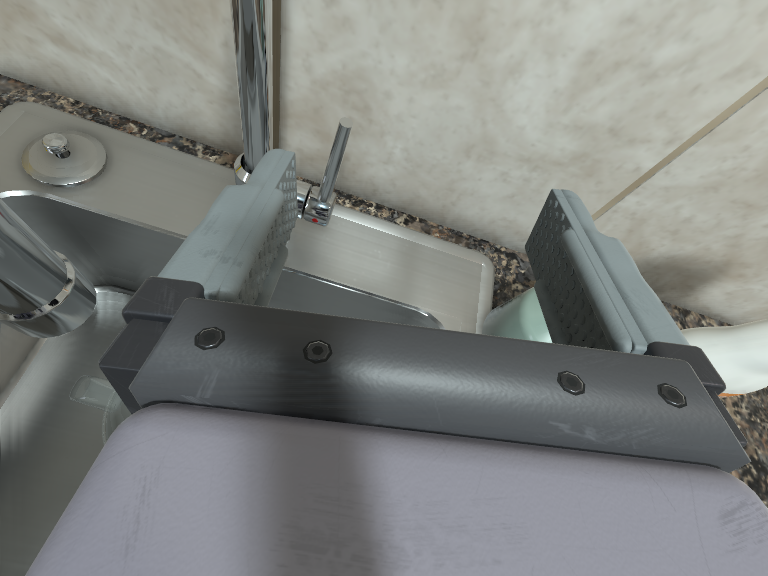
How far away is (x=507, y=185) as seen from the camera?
0.39 m

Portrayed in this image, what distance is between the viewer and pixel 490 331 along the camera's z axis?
389 mm

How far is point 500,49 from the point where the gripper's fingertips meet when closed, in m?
0.20

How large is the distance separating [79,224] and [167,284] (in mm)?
405

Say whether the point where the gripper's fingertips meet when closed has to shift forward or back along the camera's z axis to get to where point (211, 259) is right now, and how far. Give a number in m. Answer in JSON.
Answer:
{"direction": "back", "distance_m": 0.060}

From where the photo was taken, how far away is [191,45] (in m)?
0.32

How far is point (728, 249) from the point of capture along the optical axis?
402mm

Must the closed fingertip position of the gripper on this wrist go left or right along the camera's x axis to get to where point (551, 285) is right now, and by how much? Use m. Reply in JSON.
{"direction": "right", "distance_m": 0.044}

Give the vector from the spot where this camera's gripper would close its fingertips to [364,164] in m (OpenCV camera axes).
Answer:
(-0.034, -0.097, 0.253)

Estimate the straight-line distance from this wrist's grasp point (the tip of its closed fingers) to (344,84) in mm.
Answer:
232

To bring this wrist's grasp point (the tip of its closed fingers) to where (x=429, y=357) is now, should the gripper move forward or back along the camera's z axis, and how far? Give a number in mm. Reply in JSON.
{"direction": "back", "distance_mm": 84}

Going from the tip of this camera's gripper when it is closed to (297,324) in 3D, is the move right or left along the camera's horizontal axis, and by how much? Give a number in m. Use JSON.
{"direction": "left", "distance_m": 0.029}

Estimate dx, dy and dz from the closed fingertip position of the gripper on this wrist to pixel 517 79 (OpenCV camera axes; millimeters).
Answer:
(90, -127, 144)

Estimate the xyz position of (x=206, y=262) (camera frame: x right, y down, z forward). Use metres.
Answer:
(-0.041, -0.006, 0.089)

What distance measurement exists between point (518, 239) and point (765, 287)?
0.29 metres

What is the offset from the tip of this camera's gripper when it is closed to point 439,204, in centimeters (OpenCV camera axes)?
(5.0, -6.2, 28.3)

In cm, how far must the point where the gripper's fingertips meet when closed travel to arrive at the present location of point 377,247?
27.3

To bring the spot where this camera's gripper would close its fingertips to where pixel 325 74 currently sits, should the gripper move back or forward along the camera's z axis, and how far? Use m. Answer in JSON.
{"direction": "forward", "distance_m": 0.173}

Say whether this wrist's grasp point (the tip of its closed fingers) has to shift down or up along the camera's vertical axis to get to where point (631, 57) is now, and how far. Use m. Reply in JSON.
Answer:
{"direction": "up", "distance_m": 0.127}

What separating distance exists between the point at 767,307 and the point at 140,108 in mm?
768
